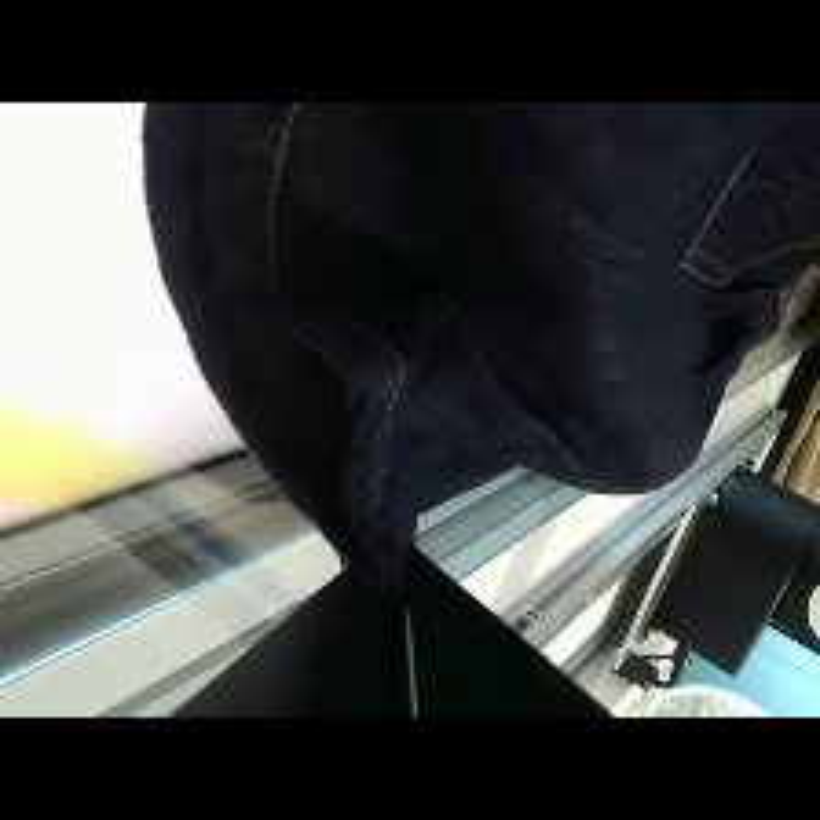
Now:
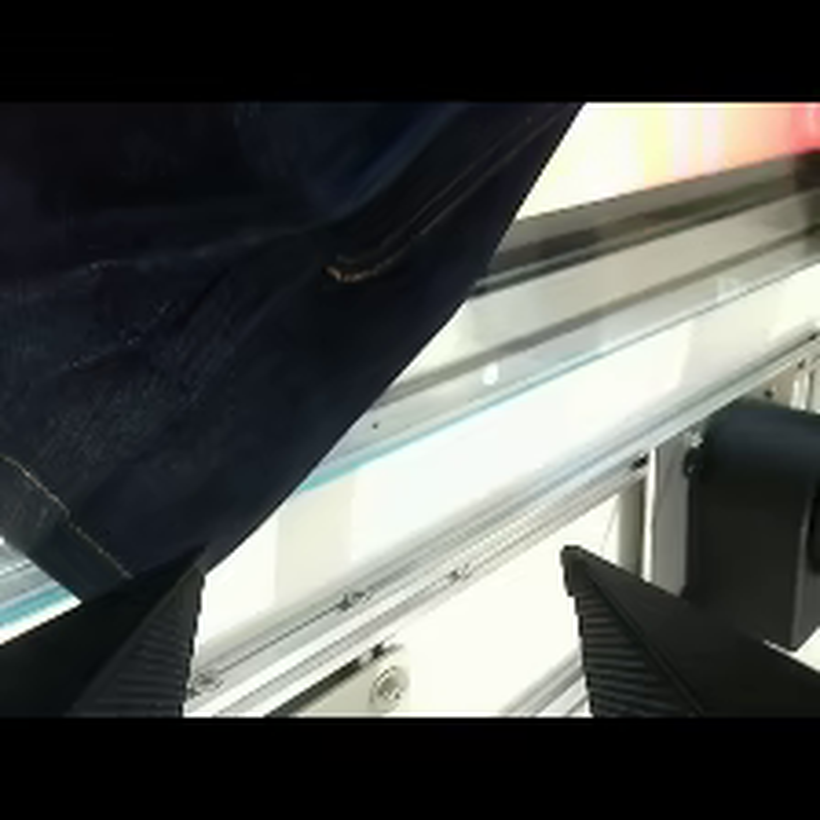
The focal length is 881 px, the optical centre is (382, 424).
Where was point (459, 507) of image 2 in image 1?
[591, 545]
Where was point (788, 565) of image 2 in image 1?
[761, 614]
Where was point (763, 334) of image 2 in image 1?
[755, 411]
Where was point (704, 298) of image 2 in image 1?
[749, 382]
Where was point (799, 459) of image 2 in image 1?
[795, 534]
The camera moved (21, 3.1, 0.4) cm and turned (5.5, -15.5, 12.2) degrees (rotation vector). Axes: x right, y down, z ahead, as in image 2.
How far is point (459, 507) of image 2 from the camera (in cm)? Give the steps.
Match in image 1: (591, 545)
Lens distortion: small
Corrected for the turn = (591, 545) rotated by (-5.5, 15.5, -12.2) degrees = (907, 570)
Parallax in x = 907 - 459 = 448 px
Pixels from centre = 907 - 382 = 525 px
Depth = (focal length * move right - pixels from centre * move ahead) / parallax = (881 * 21 - 525 * 0.4) / 448 = (18501 - 210) / 448 = 18291 / 448 = 40.8 cm
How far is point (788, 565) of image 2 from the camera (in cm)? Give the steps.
Match in image 1: (761, 614)
Lens distortion: small
Corrected for the turn = (761, 614) rotated by (-5.5, 15.5, -12.2) degrees = (1155, 617)
Parallax in x = 1155 - 788 = 367 px
Pixels from centre = 1155 - 382 = 773 px
Depth = (focal length * move right - pixels from centre * move ahead) / parallax = (881 * 21 - 773 * 0.4) / 367 = (18501 - 309.2) / 367 = 18191.8 / 367 = 49.6 cm
